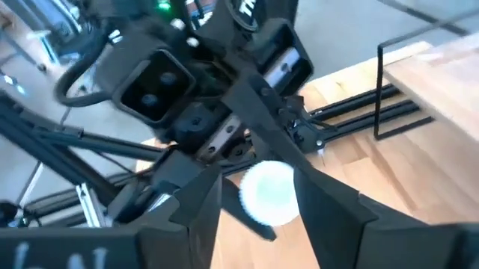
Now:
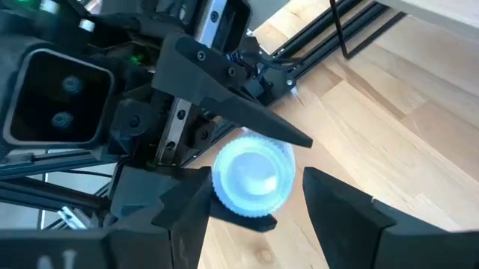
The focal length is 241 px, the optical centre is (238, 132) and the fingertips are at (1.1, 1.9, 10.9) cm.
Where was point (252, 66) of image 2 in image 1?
[291, 120]
